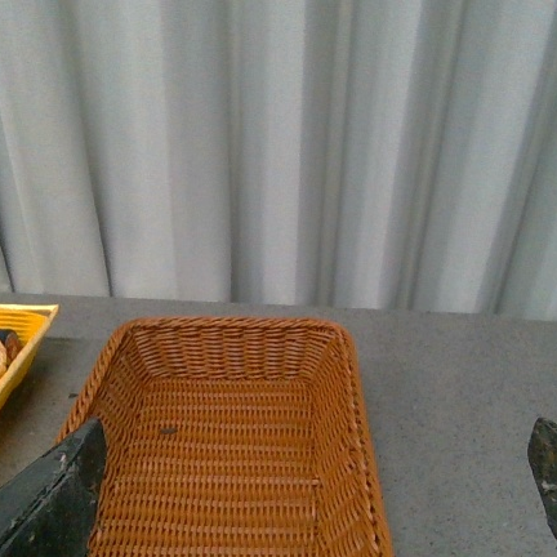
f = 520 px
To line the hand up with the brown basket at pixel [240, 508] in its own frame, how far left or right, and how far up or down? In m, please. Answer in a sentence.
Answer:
It's 0.028 m to the left and 0.260 m down.
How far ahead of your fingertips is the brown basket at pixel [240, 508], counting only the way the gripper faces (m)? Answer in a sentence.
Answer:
It's 0.194 m.
